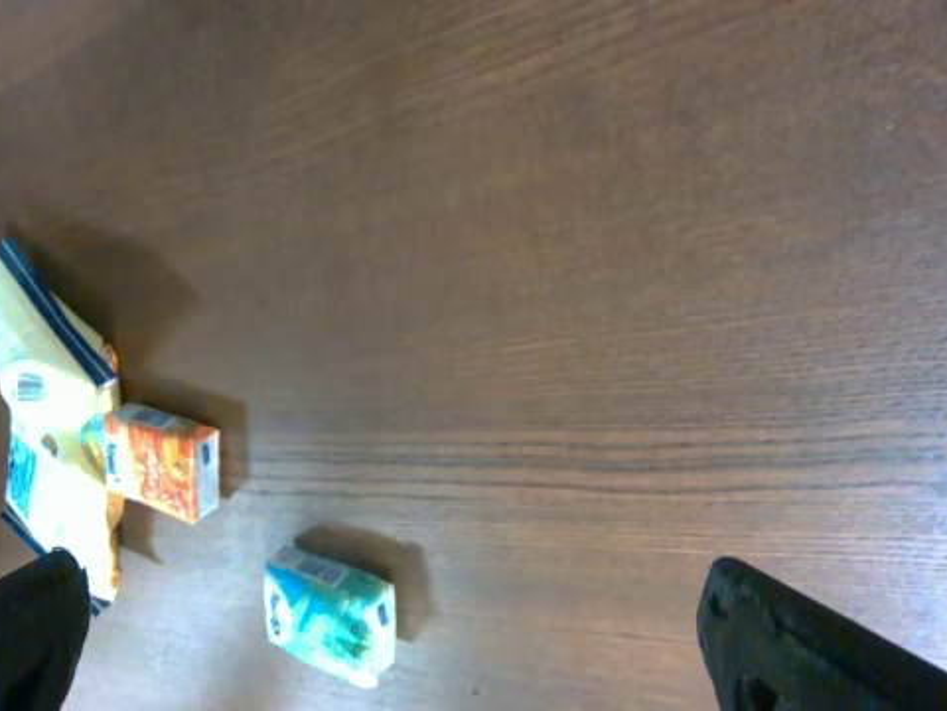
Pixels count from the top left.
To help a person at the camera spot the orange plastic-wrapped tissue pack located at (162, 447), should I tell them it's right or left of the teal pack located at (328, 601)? left
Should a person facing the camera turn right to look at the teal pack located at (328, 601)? yes
